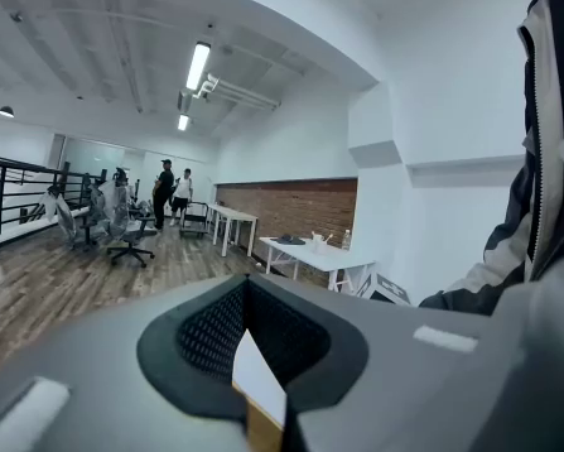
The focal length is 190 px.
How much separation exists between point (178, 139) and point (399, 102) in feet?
18.074

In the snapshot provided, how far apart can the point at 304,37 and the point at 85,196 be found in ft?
17.935

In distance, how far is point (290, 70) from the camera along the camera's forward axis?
217.1 cm

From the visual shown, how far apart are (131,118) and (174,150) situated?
167.5cm

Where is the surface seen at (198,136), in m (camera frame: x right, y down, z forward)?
(-2.481, -2.654, 4.936)

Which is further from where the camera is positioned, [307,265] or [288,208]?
[288,208]

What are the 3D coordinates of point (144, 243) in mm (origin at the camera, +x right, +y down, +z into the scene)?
(-2393, 408, 2881)

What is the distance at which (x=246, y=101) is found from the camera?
2850mm

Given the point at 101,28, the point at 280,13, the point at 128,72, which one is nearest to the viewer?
the point at 280,13

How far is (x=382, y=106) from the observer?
1.223 meters

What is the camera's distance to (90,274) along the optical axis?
56.15 inches

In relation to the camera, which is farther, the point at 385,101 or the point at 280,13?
the point at 385,101

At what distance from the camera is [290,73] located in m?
2.433

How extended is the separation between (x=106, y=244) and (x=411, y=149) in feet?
12.787

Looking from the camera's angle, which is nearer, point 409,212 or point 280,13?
point 280,13

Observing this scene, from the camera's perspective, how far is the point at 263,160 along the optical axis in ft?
10.619

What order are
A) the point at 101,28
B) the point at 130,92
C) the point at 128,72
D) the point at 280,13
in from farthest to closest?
1. the point at 130,92
2. the point at 128,72
3. the point at 101,28
4. the point at 280,13

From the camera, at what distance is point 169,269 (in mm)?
2259

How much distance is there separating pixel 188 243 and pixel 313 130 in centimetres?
314.4

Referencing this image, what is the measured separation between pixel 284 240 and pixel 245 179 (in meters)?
2.439

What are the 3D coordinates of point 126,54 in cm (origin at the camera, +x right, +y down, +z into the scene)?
(-265.4, -292.9, 176.0)

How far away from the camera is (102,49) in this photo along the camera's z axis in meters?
1.545

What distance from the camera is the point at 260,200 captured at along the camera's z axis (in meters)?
3.518
